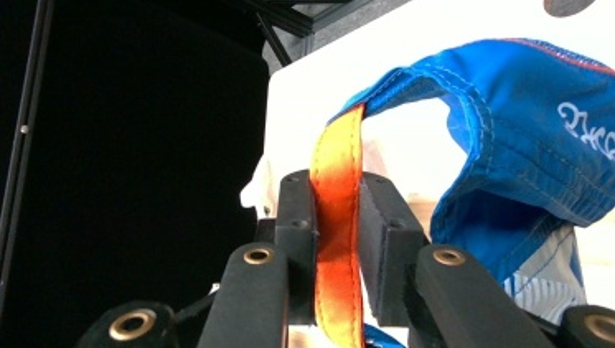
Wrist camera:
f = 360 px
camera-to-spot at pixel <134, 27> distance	1.19 metres
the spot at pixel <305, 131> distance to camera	0.67 metres
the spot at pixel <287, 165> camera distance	0.69 metres
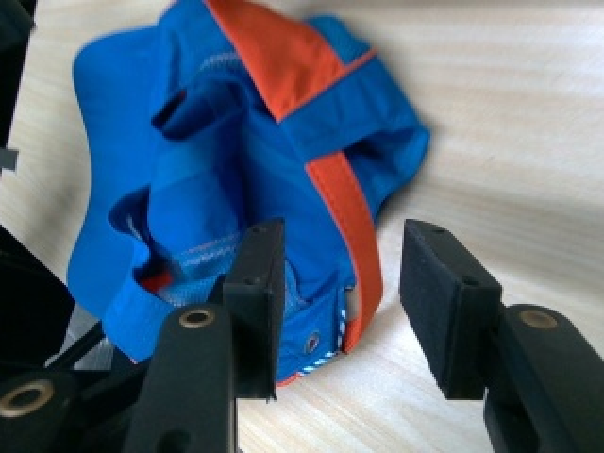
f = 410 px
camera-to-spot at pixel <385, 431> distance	0.16 metres
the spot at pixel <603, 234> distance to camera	0.12 metres
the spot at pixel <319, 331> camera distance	0.16 metres
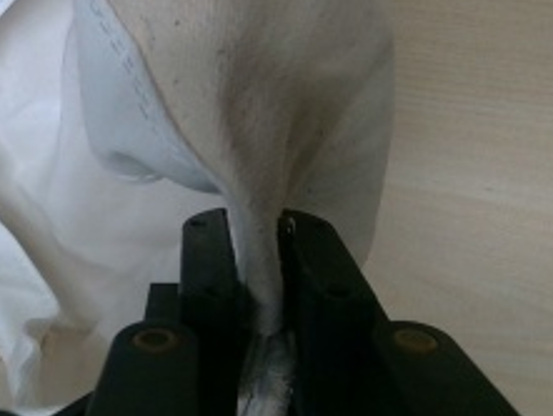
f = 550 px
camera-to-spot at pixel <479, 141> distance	0.21 metres
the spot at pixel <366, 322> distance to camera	0.08 metres
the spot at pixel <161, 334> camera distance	0.07 metres
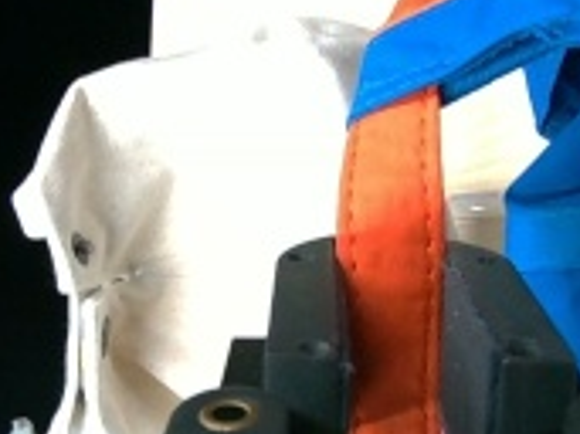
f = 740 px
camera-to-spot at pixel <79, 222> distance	0.22 metres
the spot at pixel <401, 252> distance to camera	0.11 metres
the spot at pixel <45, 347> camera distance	1.26 metres
